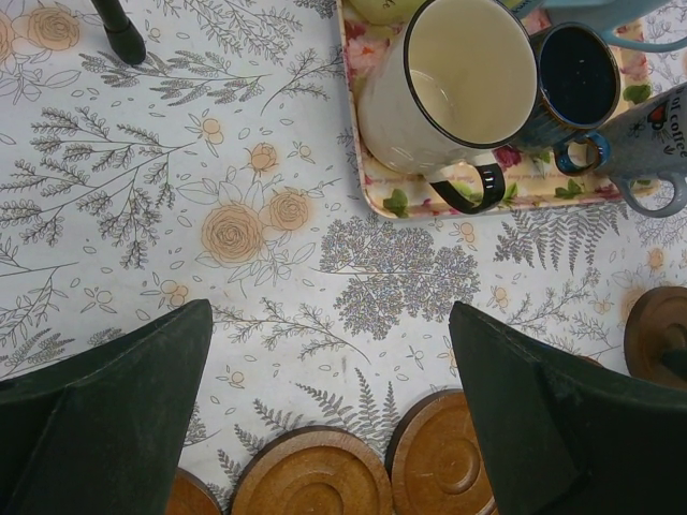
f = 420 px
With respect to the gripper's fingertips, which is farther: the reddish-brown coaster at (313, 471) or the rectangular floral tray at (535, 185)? rectangular floral tray
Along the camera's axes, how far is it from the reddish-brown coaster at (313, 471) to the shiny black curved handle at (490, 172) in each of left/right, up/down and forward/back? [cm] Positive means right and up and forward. [10.4, 19.0, -3.1]
